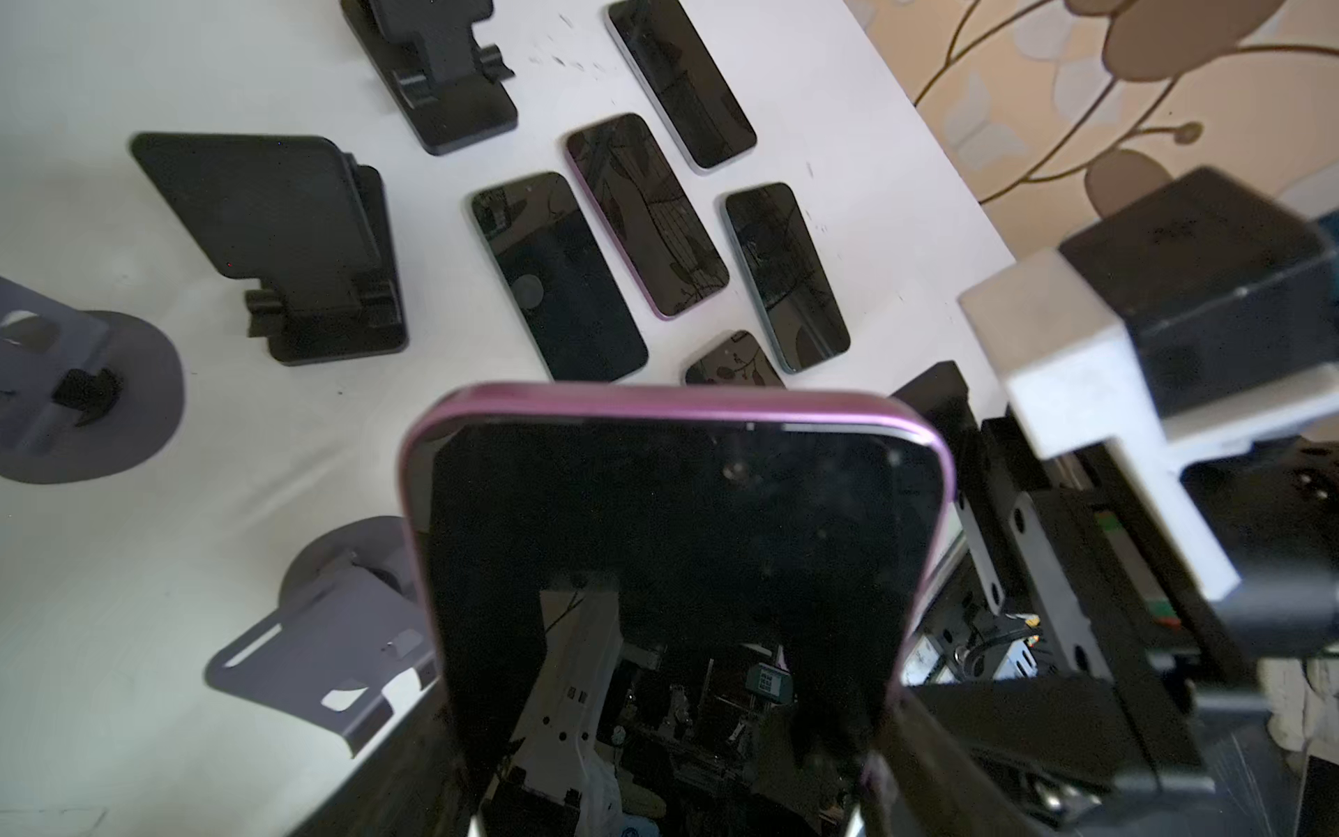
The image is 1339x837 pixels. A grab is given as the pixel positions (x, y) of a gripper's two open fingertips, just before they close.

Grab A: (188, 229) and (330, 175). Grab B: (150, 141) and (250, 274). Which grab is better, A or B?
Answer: B

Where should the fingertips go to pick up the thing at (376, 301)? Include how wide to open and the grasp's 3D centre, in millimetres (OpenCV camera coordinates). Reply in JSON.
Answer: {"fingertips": [[185, 275], [280, 133]], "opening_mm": 74, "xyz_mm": [-191, -89, 204]}

